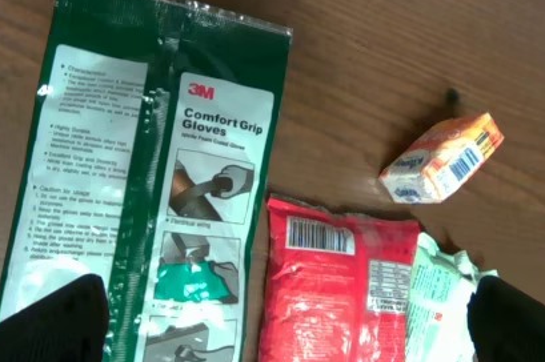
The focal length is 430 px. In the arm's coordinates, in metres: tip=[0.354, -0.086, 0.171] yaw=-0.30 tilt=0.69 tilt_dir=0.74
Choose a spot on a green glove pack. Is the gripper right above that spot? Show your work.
Green glove pack: pixel (159, 88)
Spot straight below the gripper: (170, 240)
Gap right in the image ≈ -0.010 m
Gap up in the image ≈ 0.088 m
Image right, in the arm's axes = (cos(yaw), sin(yaw)) = (cos(-0.30), sin(-0.30)) = (0.955, -0.296)
Image up, in the arm's axes = (-sin(yaw), cos(yaw)) = (0.296, 0.955)
Move = gap right * image right + gap up * image up = -0.010 * (0.955, -0.296) + 0.088 * (0.296, 0.955) = (0.016, 0.087) m
Goal = tip + move = (0.354, -0.086) + (0.016, 0.087) = (0.370, 0.001) m
Length of the move = sqrt(0.016^2 + 0.087^2) = 0.088 m
Lined up (within 0.02 m)? 0.088 >= 0.02, so no
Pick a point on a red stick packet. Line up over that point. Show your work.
Red stick packet: pixel (331, 344)
Spot straight below the gripper: (170, 240)
Gap right in the image ≈ 0.094 m
Gap up in the image ≈ -0.062 m
Image right, in the arm's axes = (cos(yaw), sin(yaw)) = (cos(-0.30), sin(-0.30)) = (0.955, -0.296)
Image up, in the arm's axes = (-sin(yaw), cos(yaw)) = (0.296, 0.955)
Move = gap right * image right + gap up * image up = 0.094 * (0.955, -0.296) + (-0.062) * (0.296, 0.955) = (0.071, -0.087) m
Goal = tip + move = (0.354, -0.086) + (0.071, -0.087) = (0.425, -0.173) m
Length of the move = sqrt(0.071^2 + (-0.087)^2) = 0.112 m
Already lined up (within 0.02 m)? 0.112 >= 0.02, so no
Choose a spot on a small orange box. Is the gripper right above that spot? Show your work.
Small orange box: pixel (449, 152)
Spot straight below the gripper: (170, 240)
Gap right in the image ≈ 0.168 m
Gap up in the image ≈ 0.055 m
Image right, in the arm's axes = (cos(yaw), sin(yaw)) = (cos(-0.30), sin(-0.30)) = (0.955, -0.296)
Image up, in the arm's axes = (-sin(yaw), cos(yaw)) = (0.296, 0.955)
Move = gap right * image right + gap up * image up = 0.168 * (0.955, -0.296) + 0.055 * (0.296, 0.955) = (0.177, 0.003) m
Goal = tip + move = (0.354, -0.086) + (0.177, 0.003) = (0.531, -0.083) m
Length of the move = sqrt(0.177^2 + 0.003^2) = 0.177 m
Lined up (within 0.02 m)? 0.177 >= 0.02, so no
